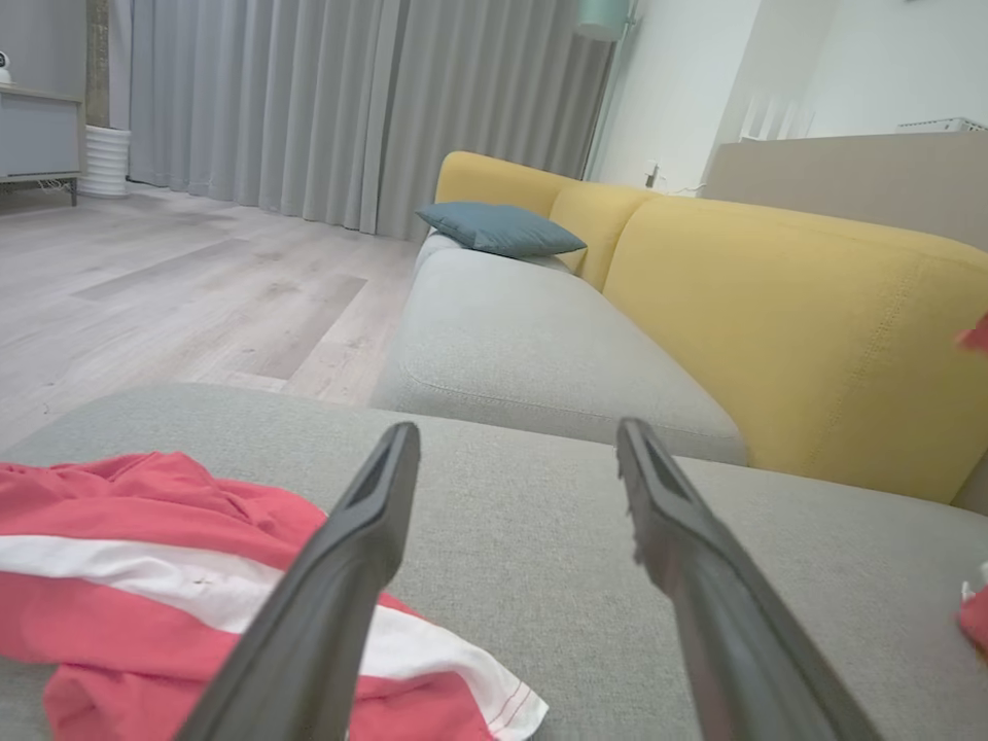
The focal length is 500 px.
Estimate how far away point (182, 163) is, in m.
3.312
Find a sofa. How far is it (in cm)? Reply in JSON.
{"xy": [547, 355], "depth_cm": 78.0}
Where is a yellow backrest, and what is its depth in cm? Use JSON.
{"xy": [782, 320], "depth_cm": 80.0}
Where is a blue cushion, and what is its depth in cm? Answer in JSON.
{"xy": [498, 230], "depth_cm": 170.4}
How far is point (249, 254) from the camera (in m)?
2.306
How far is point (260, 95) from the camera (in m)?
3.211
